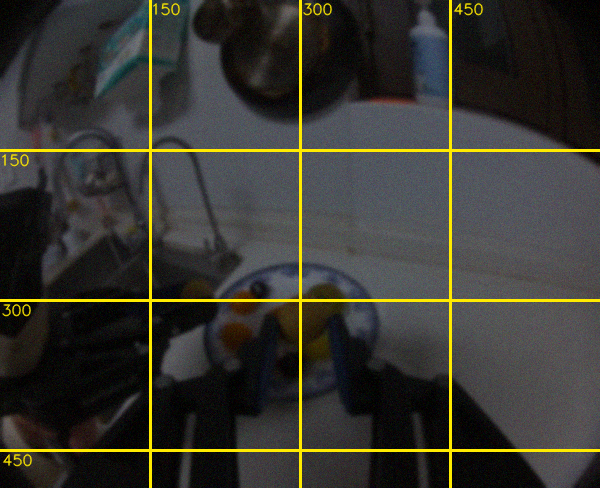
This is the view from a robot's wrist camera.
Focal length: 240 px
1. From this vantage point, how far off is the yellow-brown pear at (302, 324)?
11.1 cm
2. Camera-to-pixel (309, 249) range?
43.3 cm
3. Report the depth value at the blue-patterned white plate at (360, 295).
30.5 cm
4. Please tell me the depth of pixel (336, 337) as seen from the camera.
10.3 cm
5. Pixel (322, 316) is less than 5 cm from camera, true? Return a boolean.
false
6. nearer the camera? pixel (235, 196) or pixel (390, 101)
pixel (390, 101)
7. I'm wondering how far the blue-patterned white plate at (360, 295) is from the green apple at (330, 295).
6.0 cm
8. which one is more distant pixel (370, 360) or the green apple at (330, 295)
the green apple at (330, 295)
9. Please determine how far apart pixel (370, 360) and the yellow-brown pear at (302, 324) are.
4.1 cm
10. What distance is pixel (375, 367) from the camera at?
7.5 cm
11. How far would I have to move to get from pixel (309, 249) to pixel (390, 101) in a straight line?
29.1 cm
